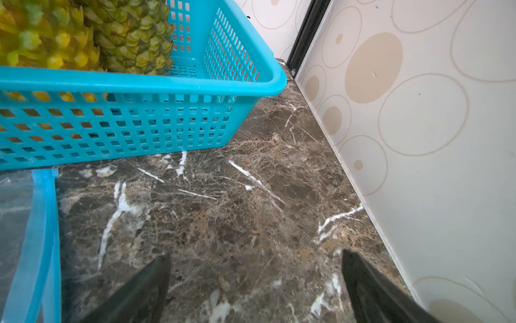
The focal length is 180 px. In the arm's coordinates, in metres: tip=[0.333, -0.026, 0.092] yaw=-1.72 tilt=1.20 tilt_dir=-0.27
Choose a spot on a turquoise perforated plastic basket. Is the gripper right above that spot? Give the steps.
Turquoise perforated plastic basket: at (149, 115)
Going straight down, the gripper lands at: (230, 288)
Offset right in the image ~ -0.088 m
Offset up in the image ~ 0.094 m
Image right, in the arm's axes = (cos(yaw), sin(yaw)) = (cos(-1.72), sin(-1.72)) = (-0.149, -0.989)
Image up, in the arm's axes = (-sin(yaw), cos(yaw)) = (0.989, -0.149)
Move = offset right * image right + offset up * image up = -0.088 * (-0.149, -0.989) + 0.094 * (0.989, -0.149) = (0.106, 0.073) m
Target = tip + move = (0.333, -0.026) + (0.106, 0.073) = (0.439, 0.047) m
Distance to move = sqrt(0.106**2 + 0.073**2) = 0.129 m
Lined up (within 0.02 m)? 0.129 >= 0.02, so no
